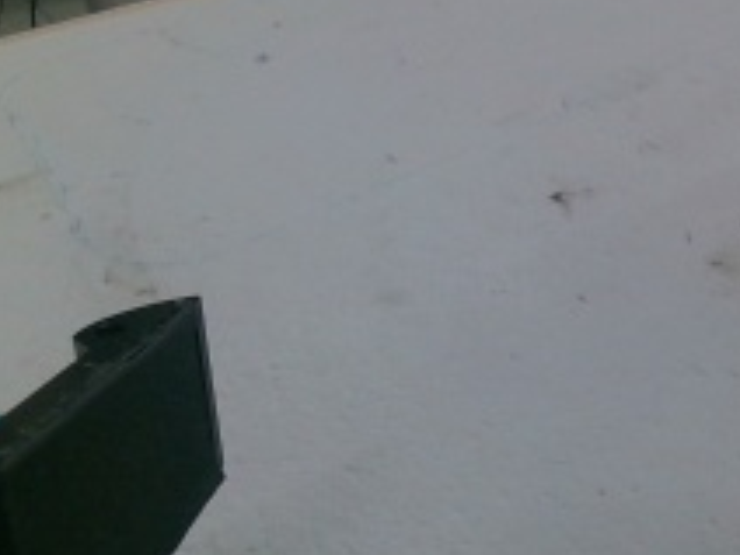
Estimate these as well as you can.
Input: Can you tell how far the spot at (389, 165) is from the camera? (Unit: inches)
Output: roughly 9.5 inches
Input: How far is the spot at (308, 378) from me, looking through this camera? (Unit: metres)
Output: roughly 0.174 metres
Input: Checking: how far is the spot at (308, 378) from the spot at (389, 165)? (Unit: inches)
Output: roughly 3.6 inches
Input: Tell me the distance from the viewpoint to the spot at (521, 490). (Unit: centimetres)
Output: roughly 14.1 centimetres
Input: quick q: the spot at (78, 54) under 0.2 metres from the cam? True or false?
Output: false
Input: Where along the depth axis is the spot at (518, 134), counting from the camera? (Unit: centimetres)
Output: roughly 24.8 centimetres
